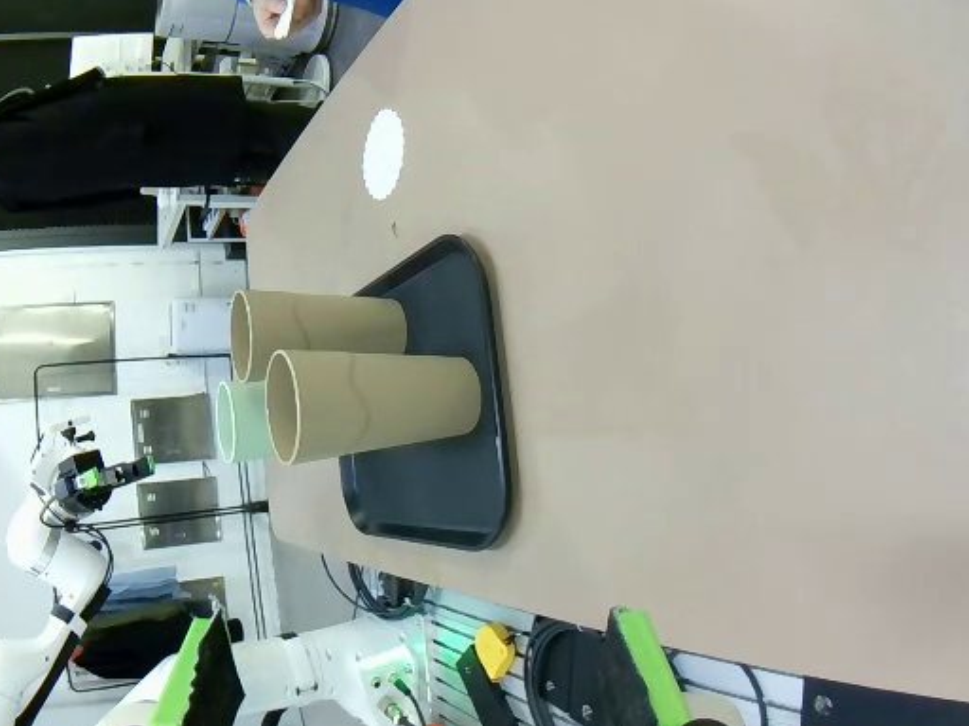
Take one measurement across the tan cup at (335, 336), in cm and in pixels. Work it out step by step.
Real size ≈ 16.8 cm
Opposite edges: (231, 336), (405, 336)
Apparent size = 405 − 231 = 174 px
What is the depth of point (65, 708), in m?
3.72
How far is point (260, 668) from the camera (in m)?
0.94
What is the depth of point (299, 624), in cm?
410.1
